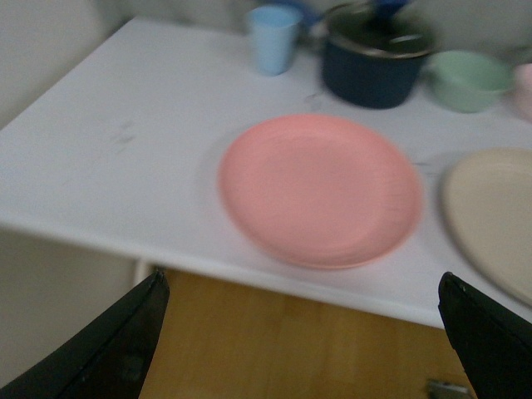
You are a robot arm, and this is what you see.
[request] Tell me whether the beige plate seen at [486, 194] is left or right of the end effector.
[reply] Right, I think.
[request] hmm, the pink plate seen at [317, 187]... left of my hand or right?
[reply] Should be right.
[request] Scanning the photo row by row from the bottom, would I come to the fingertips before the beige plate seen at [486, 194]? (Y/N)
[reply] Y.
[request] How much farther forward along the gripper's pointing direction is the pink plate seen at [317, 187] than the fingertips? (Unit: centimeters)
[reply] 29.5 centimeters or so.
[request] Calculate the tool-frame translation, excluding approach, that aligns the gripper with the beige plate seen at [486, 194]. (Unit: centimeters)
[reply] You'd move 26.9 centimeters right and 12.7 centimeters down.
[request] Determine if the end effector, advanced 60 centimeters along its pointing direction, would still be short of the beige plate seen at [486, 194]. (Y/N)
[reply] N.
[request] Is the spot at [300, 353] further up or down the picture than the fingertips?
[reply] In the picture, the spot at [300, 353] appears further down.
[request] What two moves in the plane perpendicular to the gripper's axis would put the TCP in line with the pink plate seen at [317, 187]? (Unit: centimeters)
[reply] Move 5.6 centimeters right and 12.1 centimeters down.
